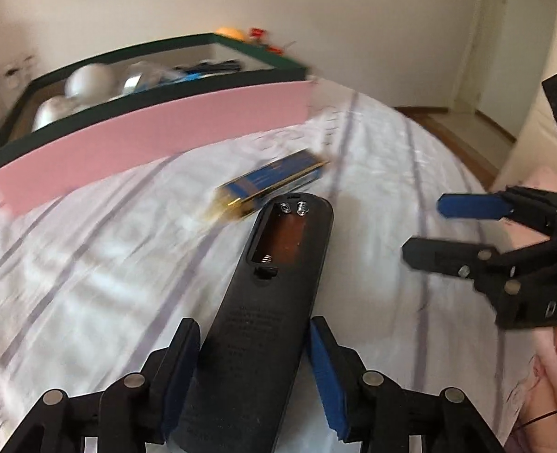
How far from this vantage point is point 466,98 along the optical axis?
2.599 meters

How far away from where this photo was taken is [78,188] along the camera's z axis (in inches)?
6.87

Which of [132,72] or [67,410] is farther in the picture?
[132,72]

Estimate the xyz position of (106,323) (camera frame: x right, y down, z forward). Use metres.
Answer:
(-0.081, 0.045, 0.111)

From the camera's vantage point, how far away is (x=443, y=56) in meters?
1.969

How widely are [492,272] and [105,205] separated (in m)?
0.221

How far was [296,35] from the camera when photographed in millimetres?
1289

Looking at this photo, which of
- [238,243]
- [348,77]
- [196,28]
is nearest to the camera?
[238,243]

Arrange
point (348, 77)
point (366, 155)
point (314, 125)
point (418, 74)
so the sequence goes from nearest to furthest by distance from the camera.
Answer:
point (366, 155) → point (314, 125) → point (348, 77) → point (418, 74)

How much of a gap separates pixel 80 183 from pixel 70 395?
0.502ft

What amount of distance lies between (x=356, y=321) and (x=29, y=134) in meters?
0.231

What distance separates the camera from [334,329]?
0.125 meters

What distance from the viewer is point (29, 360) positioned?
0.087m

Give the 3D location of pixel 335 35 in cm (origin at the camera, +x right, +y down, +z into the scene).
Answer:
(36.5, -113.6, 139.4)

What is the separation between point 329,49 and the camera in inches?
57.18

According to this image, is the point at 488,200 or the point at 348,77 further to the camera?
the point at 348,77

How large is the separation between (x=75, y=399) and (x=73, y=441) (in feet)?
0.049

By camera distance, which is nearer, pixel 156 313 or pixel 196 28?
pixel 156 313

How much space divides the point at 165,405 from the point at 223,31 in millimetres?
1269

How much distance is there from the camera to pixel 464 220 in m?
0.191

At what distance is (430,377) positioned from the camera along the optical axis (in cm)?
10.9

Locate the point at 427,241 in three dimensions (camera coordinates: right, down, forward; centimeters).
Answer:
(7.5, 0.6, 13.0)

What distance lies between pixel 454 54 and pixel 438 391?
10.178 feet
